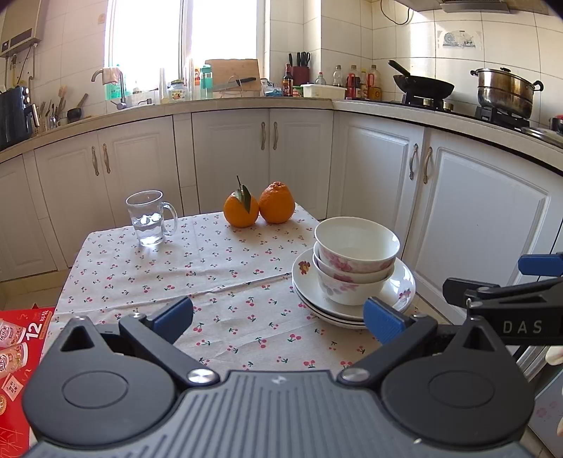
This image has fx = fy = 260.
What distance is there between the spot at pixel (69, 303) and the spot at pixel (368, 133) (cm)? Somewhere around 124.2 cm.
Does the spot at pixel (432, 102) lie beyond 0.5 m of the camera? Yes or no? Yes.
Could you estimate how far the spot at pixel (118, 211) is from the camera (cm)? The camera is 112.3 cm from the spot at pixel (118, 211).
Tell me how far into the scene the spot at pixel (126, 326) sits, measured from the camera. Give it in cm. Roughly 8.0 cm.
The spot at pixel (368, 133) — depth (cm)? Roughly 110.1 cm from the viewpoint.
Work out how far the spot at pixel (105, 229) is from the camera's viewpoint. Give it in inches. Approximately 44.4 in.
